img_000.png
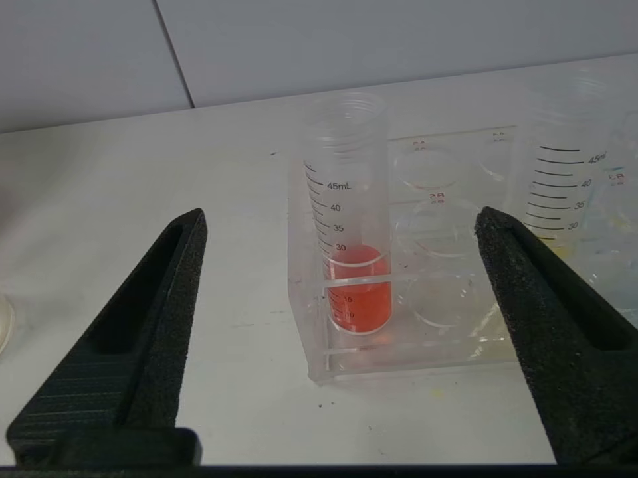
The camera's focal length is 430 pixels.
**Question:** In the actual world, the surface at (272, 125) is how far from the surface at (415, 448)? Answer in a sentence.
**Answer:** Going straight from the surface at (272, 125) to the surface at (415, 448) covers 26.3 centimeters.

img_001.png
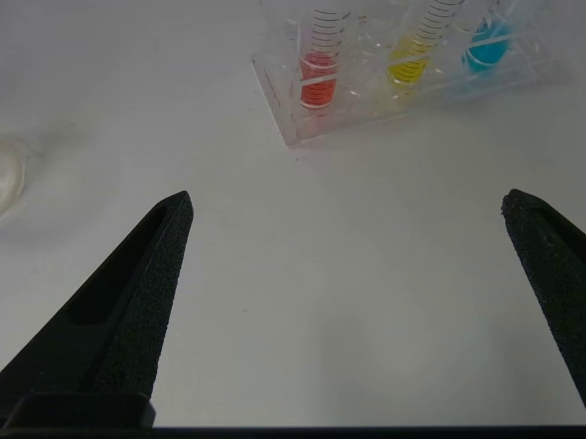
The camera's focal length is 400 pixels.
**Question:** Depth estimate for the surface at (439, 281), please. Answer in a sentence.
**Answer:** Along the camera's viewing axis, the surface at (439, 281) is 27.2 centimeters out.

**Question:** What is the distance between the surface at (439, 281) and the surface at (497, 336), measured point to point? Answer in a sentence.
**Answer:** The direct distance between the surface at (439, 281) and the surface at (497, 336) works out to 5.3 centimeters.

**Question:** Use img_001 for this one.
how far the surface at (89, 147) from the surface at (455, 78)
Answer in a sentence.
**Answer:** The real-world distance between the surface at (89, 147) and the surface at (455, 78) is approximately 30.0 centimeters.

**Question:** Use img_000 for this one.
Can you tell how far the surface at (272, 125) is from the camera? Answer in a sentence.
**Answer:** Relative to the camera, the surface at (272, 125) sits at a depth of 35.5 centimeters.

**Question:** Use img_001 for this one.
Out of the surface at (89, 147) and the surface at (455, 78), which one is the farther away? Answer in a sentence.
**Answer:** In terms of distance to the camera, between the surface at (89, 147) and the surface at (455, 78) the larger belongs to the surface at (455, 78).

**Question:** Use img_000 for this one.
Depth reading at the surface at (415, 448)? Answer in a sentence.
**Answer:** The range from the camera to the surface at (415, 448) is 18.9 centimeters.

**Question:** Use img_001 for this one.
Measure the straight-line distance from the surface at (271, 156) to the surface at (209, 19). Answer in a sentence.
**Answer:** The real-world distance between the surface at (271, 156) and the surface at (209, 19) is approximately 14.1 centimeters.

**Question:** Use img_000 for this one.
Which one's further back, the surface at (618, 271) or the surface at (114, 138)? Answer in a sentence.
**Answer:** Measured from the camera, the farther of the surface at (618, 271) and the surface at (114, 138) is the surface at (114, 138).

